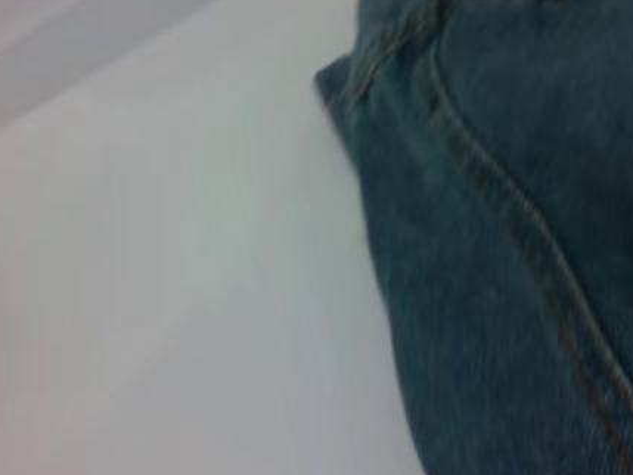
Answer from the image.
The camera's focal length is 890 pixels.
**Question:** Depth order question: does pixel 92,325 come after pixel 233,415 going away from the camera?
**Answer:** Yes.

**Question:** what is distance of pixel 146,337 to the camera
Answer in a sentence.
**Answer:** The distance between the lens and pixel 146,337 is 30.2 centimetres.

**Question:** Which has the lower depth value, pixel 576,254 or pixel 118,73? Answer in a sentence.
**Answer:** For pixel 576,254 versus pixel 118,73, closer to the camera is pixel 576,254.

